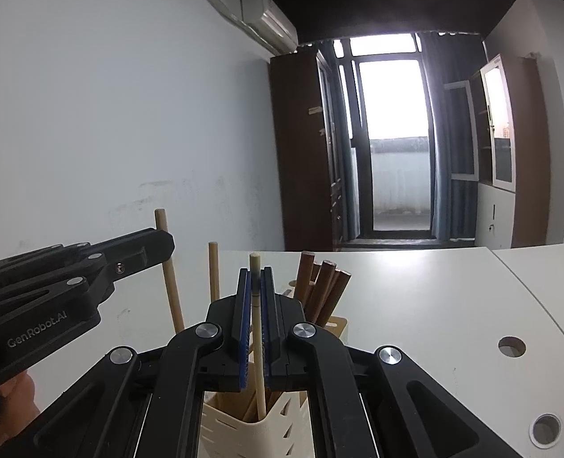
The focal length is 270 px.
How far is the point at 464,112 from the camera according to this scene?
217.3 cm

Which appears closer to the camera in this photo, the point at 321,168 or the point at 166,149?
the point at 166,149

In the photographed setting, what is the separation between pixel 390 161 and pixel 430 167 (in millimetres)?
483

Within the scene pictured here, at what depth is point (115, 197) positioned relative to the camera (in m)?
0.808

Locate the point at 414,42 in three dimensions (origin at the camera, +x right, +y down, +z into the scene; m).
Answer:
(1.604, -2.119, 2.355)

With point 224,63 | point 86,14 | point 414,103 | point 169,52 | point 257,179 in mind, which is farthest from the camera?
point 414,103

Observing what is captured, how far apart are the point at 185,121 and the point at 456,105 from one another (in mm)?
2640

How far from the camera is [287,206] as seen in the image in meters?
2.310

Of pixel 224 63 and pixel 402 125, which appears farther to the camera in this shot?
pixel 402 125

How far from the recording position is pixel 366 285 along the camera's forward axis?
1.989ft

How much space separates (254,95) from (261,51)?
51.8cm

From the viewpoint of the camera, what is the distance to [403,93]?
2.620 m

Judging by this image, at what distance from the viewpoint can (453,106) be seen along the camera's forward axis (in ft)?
7.361

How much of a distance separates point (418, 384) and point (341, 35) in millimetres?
3297

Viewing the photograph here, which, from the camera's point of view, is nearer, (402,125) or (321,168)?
(321,168)

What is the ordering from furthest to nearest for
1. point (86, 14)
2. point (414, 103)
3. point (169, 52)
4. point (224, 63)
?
point (414, 103)
point (224, 63)
point (169, 52)
point (86, 14)

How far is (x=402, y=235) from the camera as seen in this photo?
3.046 metres

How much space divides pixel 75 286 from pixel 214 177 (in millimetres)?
1379

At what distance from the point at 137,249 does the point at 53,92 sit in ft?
2.739

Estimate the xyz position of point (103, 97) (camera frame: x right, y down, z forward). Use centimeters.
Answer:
(-60.7, -45.0, 71.1)

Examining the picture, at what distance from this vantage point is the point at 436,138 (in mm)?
2481

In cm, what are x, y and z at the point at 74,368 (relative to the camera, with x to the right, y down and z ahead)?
(-35.7, 25.8, 33.2)

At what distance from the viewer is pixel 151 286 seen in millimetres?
689
